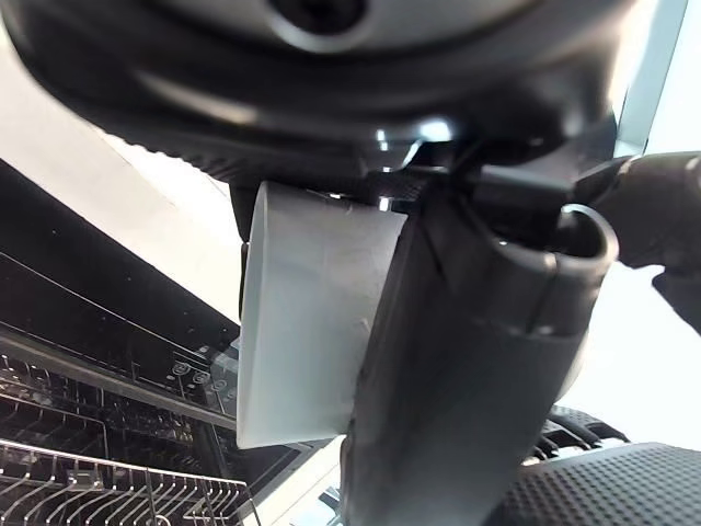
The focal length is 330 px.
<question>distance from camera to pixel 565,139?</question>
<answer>about 2.1in</answer>
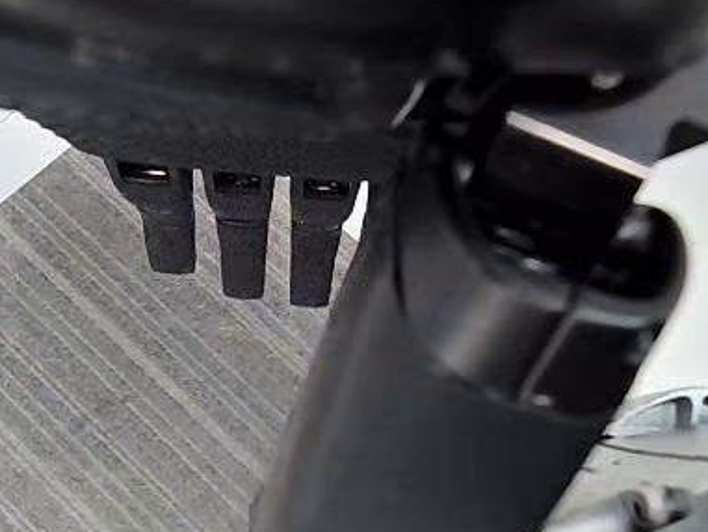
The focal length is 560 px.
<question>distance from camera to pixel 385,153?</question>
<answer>about 2.9in</answer>
